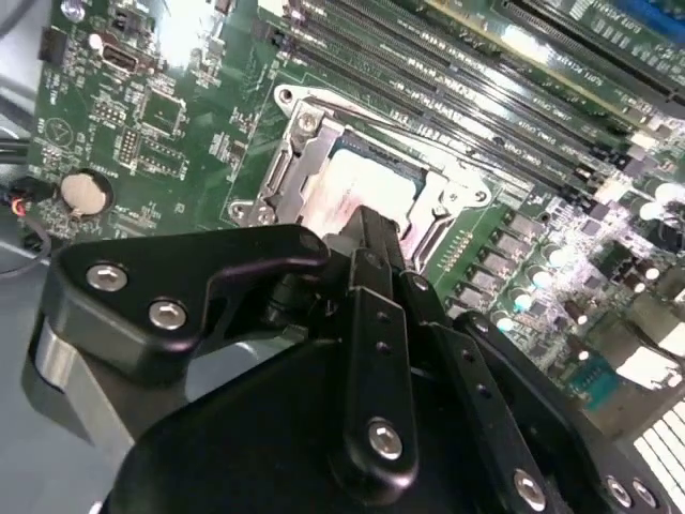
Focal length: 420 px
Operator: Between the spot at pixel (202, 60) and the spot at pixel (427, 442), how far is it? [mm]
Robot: 166
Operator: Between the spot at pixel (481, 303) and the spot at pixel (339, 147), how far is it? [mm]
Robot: 106
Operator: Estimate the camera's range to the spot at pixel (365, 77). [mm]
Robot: 171
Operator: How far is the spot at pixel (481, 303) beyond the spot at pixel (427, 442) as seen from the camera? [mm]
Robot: 140
